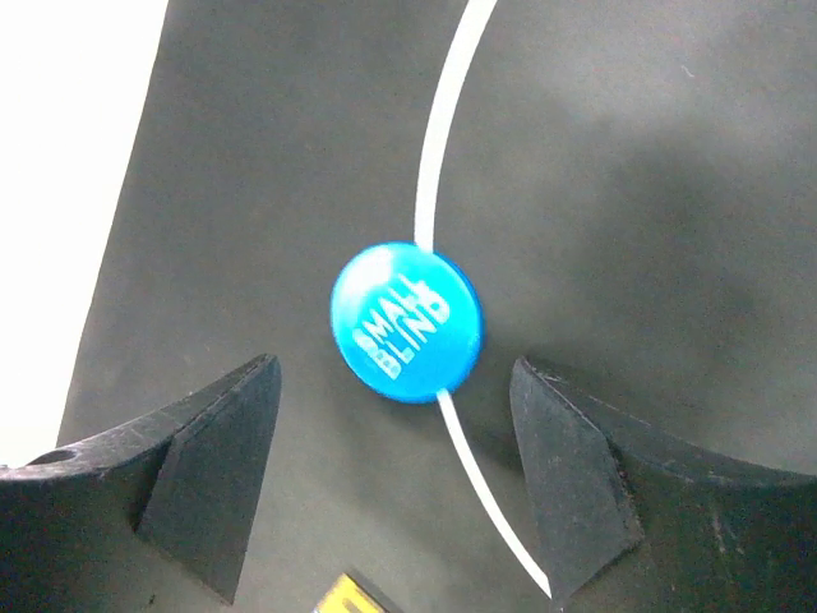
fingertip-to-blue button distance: 0.02 metres
